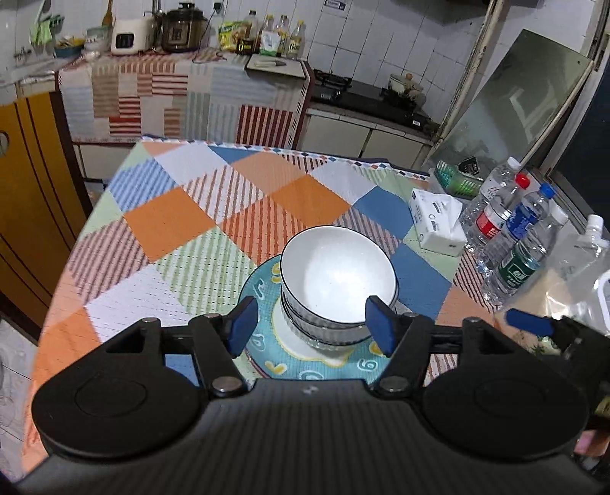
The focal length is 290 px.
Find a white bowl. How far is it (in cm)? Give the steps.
Position in the image: (331, 267)
Edge pixels: (281, 279), (394, 272)
Span in the image = √((394 - 281)² + (279 - 272)²) = 113 px
Physical span ≈ 11.5 cm
Depth = focal length · physical span / span in the image = 290 · 11.5 / 113 = 29.5 cm
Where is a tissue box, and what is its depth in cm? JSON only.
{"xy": [435, 213], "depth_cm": 51.3}
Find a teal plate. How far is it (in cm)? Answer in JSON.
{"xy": [280, 355], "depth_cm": 29.6}
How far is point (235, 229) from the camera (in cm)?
44.2
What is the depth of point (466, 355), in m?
0.07
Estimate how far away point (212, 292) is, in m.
0.35
